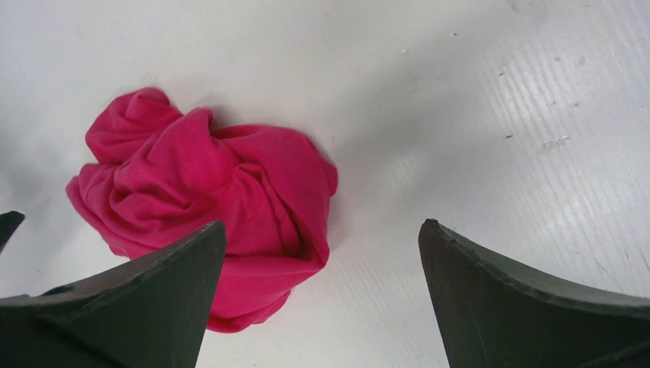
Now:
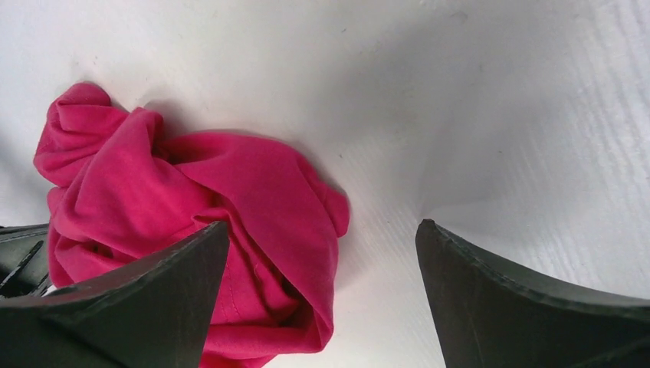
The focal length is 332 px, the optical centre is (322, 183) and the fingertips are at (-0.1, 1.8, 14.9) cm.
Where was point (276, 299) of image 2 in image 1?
[288, 234]
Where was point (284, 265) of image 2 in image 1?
[297, 206]
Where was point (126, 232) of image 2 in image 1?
[178, 182]
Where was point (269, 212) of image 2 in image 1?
[289, 167]
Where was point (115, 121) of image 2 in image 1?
[170, 117]
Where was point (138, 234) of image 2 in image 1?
[186, 185]
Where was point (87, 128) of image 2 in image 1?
[144, 119]
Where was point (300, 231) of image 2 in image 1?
[308, 182]
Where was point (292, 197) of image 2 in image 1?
[302, 161]
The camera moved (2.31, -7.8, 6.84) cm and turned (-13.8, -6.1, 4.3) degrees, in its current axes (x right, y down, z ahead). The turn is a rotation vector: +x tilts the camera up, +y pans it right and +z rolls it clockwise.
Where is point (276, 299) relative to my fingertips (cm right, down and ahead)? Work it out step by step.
In image 1: (288, 234)
Lens distortion: small
Without the rotation = (288, 234) rotated by (13.8, 6.1, -4.3) degrees = (325, 155)
Parallax in y = 155 - 299 = -144 px
Pixels from centre = 155 - 183 = -28 px
Depth = (focal length * move down - pixels from centre * move ahead) / parallax = (332 * (-7.8) - (-28) * 6.84) / (-144) = (-2589.6 - (-191.52)) / (-144) = -2398.08 / (-144) = 16.7 cm
Right of the camera = (x - centre x) * depth / focal length = (276 - 322) * 16.7 / 332 = -2.3 cm
Down from the camera = (y - centre y) * depth / focal length = (299 - 183) * 16.7 / 332 = 5.8 cm
Offset = (right, down, depth) - fingertips = (-2.3, 5.8, 16.7) - (-0.1, 1.8, 14.9) = (-2.2, 4.0, 1.8) cm
Between the fingers? no
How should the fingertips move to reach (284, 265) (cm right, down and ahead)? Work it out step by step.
In image 1: (297, 206)
Lens distortion: small
Without the rotation = (297, 206) rotated by (13.8, 6.1, -4.3) degrees = (331, 126)
Parallax in y = 126 - 265 = -139 px
Pixels from centre = 126 - 183 = -57 px
Depth = (focal length * move down - pixels from centre * move ahead) / parallax = (332 * (-7.8) - (-57) * 6.84) / (-139) = (-2589.6 - (-389.88)) / (-139) = -2199.72 / (-139) = 15.8 cm
Right of the camera = (x - centre x) * depth / focal length = (284 - 322) * 15.8 / 332 = -1.8 cm
Down from the camera = (y - centre y) * depth / focal length = (265 - 183) * 15.8 / 332 = 3.9 cm
Offset = (right, down, depth) - fingertips = (-1.8, 3.9, 15.8) - (-0.1, 1.8, 14.9) = (-1.7, 2.1, 0.9) cm
Between the fingers? no
